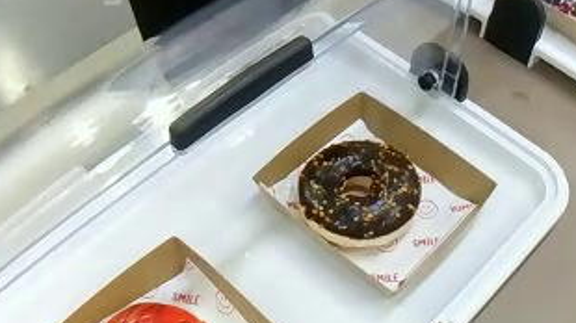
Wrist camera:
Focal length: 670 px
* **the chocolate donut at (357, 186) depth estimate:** 0.505 m
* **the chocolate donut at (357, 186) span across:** 0.090 m
